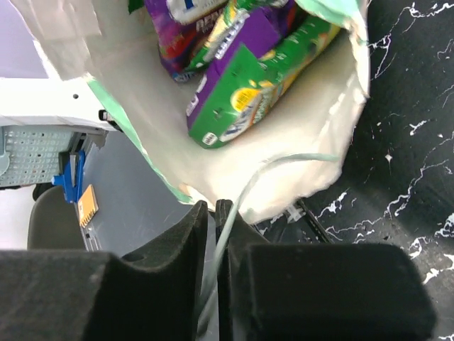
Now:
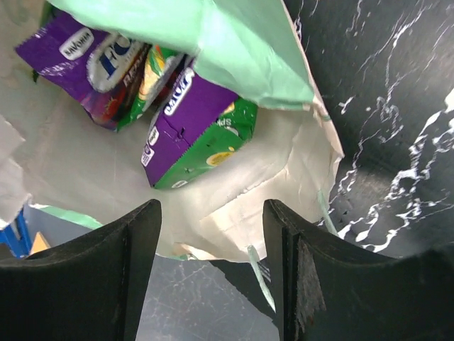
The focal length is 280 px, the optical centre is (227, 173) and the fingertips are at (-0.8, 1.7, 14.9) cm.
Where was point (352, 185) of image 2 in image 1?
[401, 211]
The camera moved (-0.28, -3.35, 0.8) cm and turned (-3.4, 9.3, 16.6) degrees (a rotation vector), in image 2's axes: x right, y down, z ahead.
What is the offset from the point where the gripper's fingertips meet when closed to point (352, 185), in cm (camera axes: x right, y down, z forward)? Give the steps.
Same point in image 1: (401, 211)
Lens distortion: small
Corrected for the turn = (401, 211) rotated by (3.4, -9.3, -16.6) degrees = (345, 151)
Disparity in y = 151 - 185 = -34 px
Pixels from centre = 151 - 173 = -22 px
Depth = (focal length * move down - pixels from centre * move ahead) / disparity = (280 * (-3.35) - (-22) * 0.8) / (-34) = (-938 - (-17.6)) / (-34) = -920.4 / (-34) = 27.1 cm
Right of the camera = (x - centre x) * depth / focal length = (352 - 227) * 27.1 / 280 = 12.1 cm
Down from the camera = (y - centre y) * depth / focal length = (185 - 173) * 27.1 / 280 = 1.2 cm
From the fingertips = (right, down, depth) - fingertips = (12.1, 1.2, 27.1) - (-0.8, 1.7, 14.9) = (12.9, -0.5, 12.2) cm
Is that point where the fingertips would close? no
